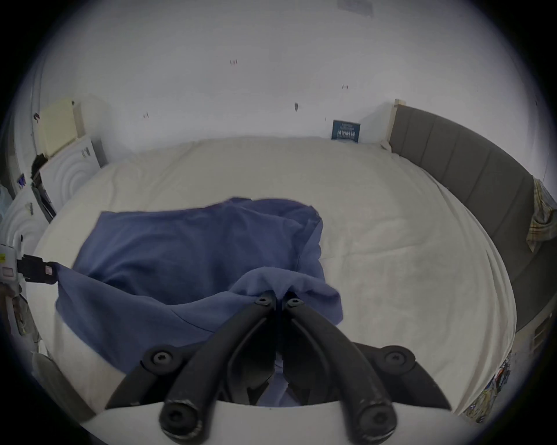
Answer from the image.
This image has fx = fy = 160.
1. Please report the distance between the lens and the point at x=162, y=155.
About 66.9 cm.
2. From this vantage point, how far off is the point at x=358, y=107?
About 73.6 cm.
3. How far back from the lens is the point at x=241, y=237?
About 24.4 cm.
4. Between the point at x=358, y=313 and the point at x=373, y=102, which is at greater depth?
The point at x=373, y=102.
